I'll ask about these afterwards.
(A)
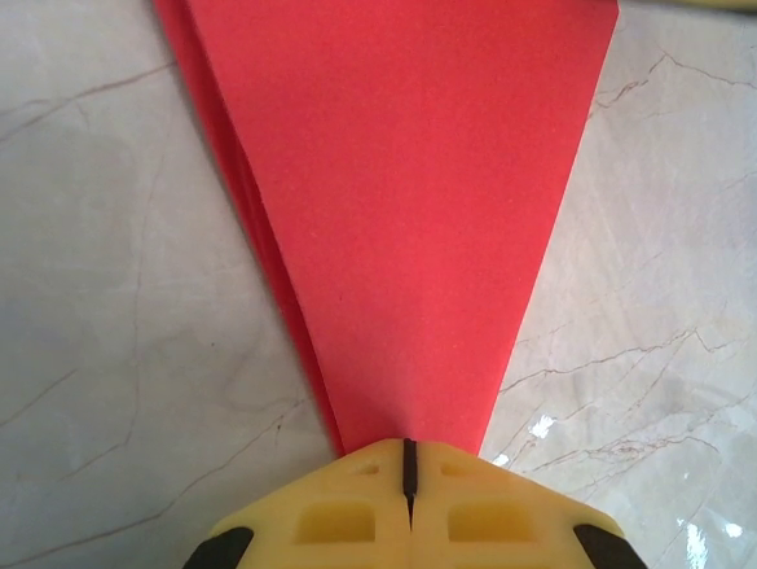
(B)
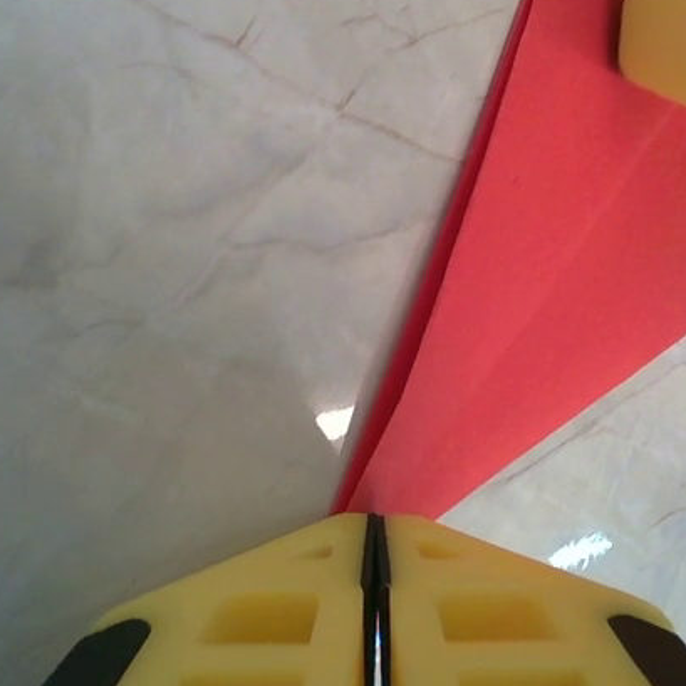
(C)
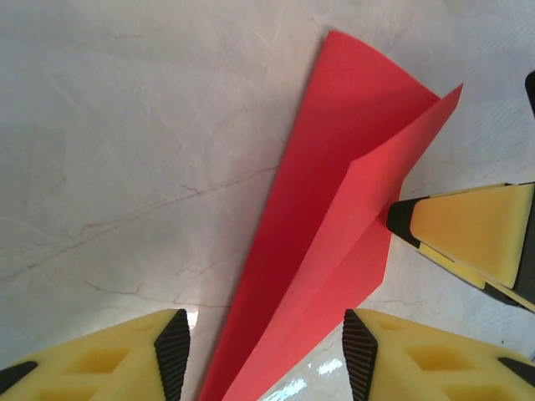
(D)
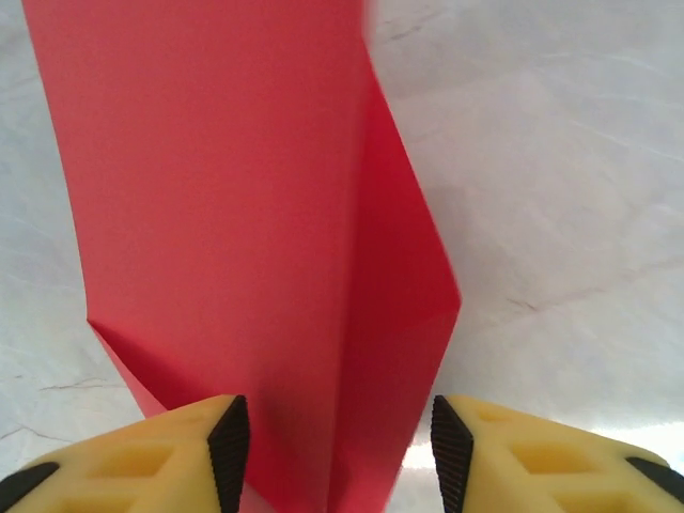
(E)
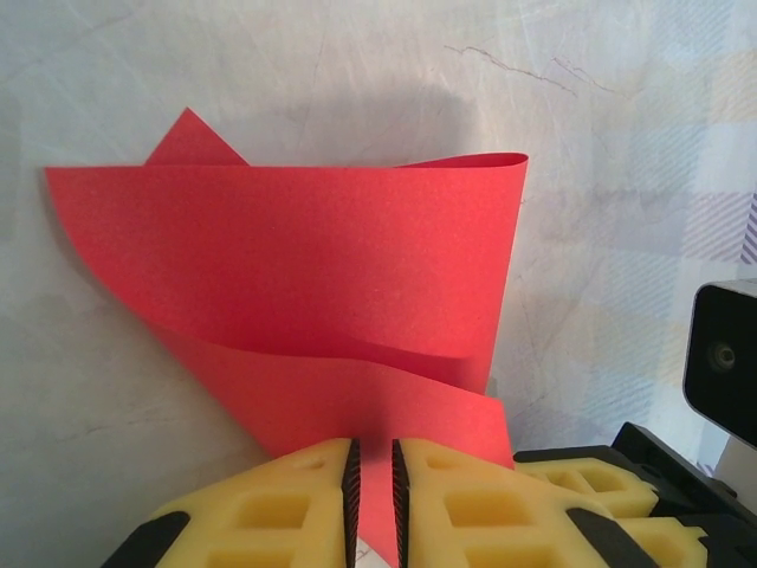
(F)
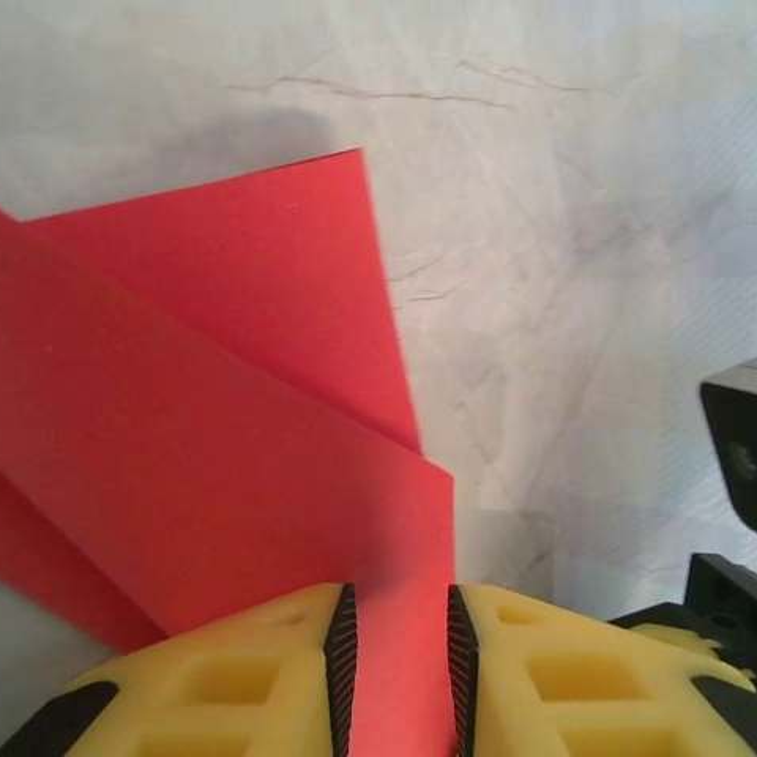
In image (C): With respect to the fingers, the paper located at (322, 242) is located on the right.
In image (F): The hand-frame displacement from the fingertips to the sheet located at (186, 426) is 0.03 m left, 0.04 m up and 0.01 m back.
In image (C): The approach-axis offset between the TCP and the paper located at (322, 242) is 0.04 m.
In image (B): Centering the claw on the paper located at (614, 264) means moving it 0.04 m right and 0.03 m up.
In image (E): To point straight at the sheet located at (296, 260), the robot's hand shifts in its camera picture up.
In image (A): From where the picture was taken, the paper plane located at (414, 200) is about 0.09 m away.
